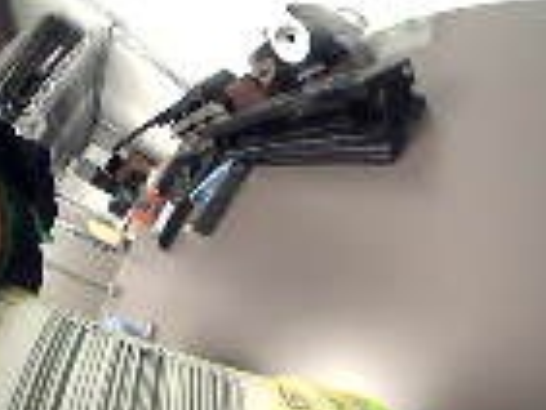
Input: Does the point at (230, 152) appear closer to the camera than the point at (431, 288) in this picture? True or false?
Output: false
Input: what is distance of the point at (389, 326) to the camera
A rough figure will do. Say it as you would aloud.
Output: one hundred nineteen millimetres
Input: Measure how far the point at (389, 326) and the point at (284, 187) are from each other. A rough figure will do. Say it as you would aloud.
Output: one hundred seventy-four millimetres
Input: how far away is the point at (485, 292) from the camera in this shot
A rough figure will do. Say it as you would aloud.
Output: ninety-six millimetres
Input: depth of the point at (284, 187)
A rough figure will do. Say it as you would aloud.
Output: two hundred seventy-two millimetres
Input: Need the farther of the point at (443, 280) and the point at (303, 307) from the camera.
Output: the point at (303, 307)
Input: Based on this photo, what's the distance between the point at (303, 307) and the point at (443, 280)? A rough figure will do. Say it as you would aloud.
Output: eighty-four millimetres
